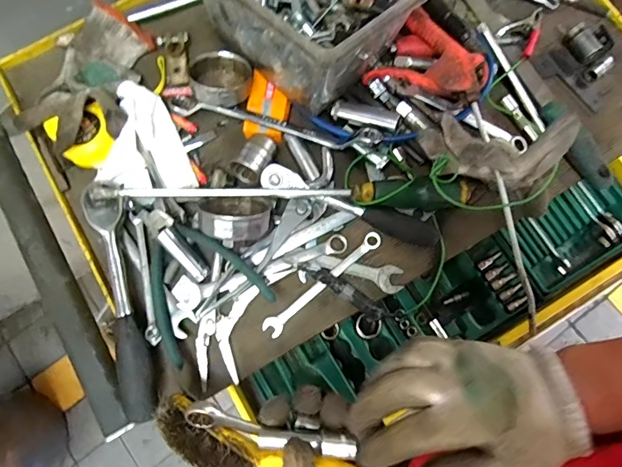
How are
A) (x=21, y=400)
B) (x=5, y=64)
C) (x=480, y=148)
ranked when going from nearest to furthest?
(x=480, y=148) < (x=5, y=64) < (x=21, y=400)

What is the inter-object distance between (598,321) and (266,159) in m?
1.39

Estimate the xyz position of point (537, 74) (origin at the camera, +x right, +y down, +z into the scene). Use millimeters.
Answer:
(262, -184, 490)

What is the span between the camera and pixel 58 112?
1.528ft

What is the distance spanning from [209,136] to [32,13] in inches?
14.74

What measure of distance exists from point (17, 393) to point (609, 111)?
5.231 ft

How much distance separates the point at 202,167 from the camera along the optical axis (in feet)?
1.61

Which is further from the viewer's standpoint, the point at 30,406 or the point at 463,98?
the point at 30,406

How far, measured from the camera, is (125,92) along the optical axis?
47.4cm

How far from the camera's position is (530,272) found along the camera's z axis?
549 millimetres

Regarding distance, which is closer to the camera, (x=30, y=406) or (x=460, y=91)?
(x=460, y=91)

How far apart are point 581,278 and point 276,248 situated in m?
0.40

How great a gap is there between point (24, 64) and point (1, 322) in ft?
3.90

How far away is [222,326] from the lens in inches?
17.63

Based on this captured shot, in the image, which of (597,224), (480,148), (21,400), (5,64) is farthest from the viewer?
(21,400)

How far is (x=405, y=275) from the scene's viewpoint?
1.503 feet

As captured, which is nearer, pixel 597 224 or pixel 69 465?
pixel 597 224

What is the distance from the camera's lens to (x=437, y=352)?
31.6 cm

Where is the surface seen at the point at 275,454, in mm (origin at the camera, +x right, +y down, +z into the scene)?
(-28, 176, 336)

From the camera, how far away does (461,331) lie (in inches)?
21.05

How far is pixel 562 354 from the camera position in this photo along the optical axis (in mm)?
318

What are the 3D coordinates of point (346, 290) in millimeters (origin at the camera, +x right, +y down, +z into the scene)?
(37, 59, 443)

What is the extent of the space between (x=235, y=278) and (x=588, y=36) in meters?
0.49
